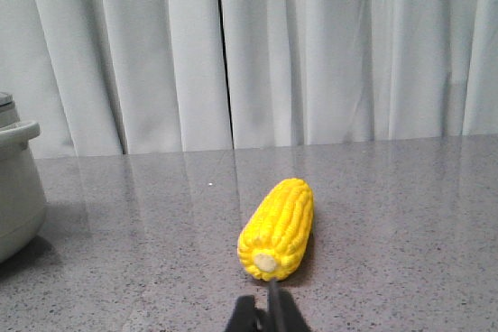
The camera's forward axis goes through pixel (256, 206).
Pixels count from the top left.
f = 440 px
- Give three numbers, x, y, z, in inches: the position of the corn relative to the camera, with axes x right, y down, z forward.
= (0.5, 1.0, 12.7)
